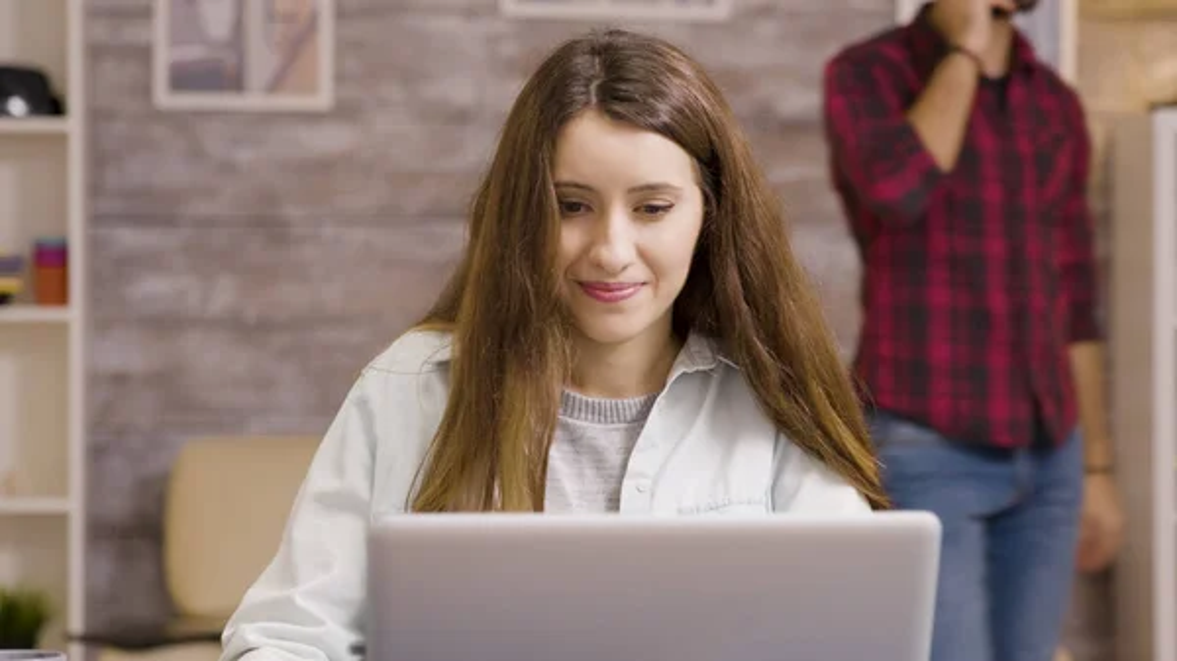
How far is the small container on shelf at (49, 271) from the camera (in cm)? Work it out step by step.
Edges: (49, 238), (49, 305)
Physical span ≈ 15.4 cm
Apparent span = 305 - 238 = 67 px
Focal length ≈ 1740 px
Distance from the camera = focal length × physical span / apparent span = 1740 × 15.4 / 67 = 399.9 cm
